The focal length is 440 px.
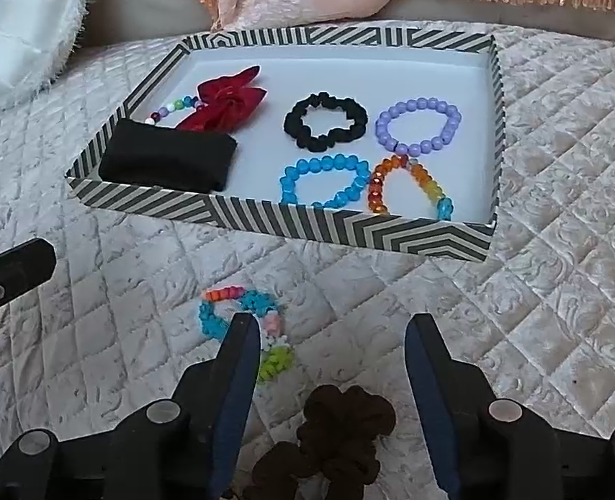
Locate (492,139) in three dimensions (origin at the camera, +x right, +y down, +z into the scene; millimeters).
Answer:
(139, -81, 306)

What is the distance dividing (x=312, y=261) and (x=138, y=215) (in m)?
0.15

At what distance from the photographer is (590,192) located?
268 millimetres

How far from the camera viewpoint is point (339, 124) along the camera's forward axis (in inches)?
13.96

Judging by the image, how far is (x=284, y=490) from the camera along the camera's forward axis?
0.601ft

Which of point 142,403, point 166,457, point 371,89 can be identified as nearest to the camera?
point 166,457

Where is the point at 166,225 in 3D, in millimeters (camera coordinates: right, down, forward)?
(-106, -18, 324)

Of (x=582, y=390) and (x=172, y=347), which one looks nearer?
(x=582, y=390)

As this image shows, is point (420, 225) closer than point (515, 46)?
Yes

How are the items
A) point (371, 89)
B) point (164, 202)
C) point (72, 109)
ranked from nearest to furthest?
point (164, 202) < point (371, 89) < point (72, 109)

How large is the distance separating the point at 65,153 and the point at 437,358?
45.7 centimetres

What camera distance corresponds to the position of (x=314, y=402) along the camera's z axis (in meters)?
0.20

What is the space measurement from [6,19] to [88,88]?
185 millimetres

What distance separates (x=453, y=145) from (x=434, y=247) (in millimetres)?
103

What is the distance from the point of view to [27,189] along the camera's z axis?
0.40m

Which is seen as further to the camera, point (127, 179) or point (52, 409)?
point (127, 179)

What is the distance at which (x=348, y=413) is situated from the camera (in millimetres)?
197

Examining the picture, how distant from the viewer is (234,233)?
0.31 m

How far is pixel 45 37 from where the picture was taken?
19.28 inches

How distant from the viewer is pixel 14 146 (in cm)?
46.6

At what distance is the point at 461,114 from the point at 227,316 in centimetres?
24.1

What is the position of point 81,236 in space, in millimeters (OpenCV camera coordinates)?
(-188, -8, 334)

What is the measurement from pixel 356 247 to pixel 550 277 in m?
0.12
